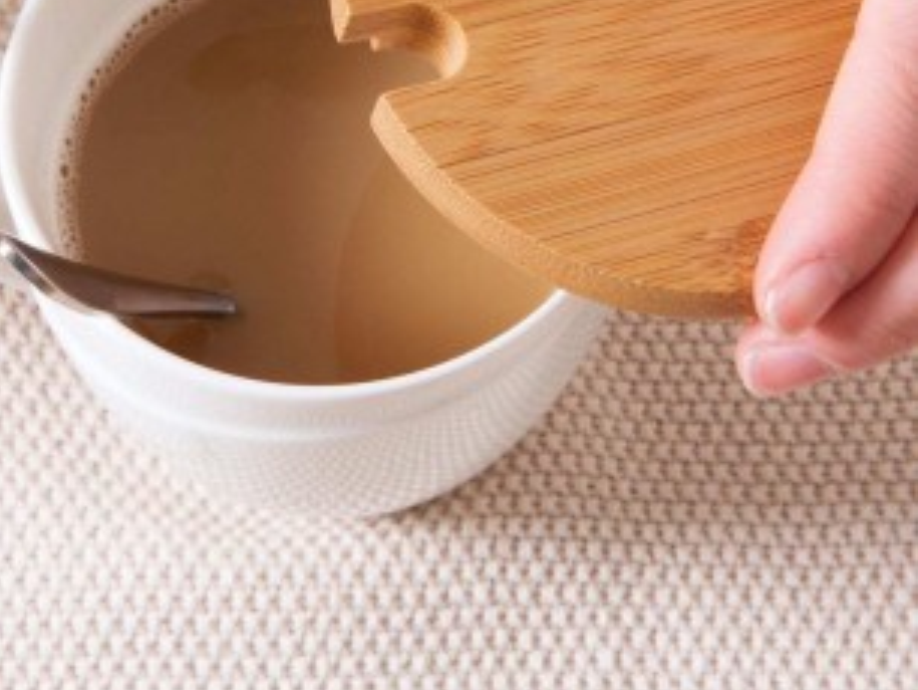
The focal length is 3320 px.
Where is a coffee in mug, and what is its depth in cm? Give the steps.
Location: (272, 185)
Edge pixels: (127, 34), (440, 360)
Size in the image = sqrt((440 - 127)**2 + (360 - 34)**2) = 452 px
Physical size ~ 7.4 cm
Distance = focal length * physical size / size in the image = 3320 * 7.4 / 452 = 54.4 cm
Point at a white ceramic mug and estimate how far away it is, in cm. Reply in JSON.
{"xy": [19, 197], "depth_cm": 50.1}
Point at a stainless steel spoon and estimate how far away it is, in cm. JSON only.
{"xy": [106, 287], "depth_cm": 50.6}
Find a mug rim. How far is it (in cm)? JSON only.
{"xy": [112, 329], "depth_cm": 49.0}
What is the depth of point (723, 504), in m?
0.553
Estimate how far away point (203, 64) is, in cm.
56.4
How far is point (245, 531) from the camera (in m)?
0.551
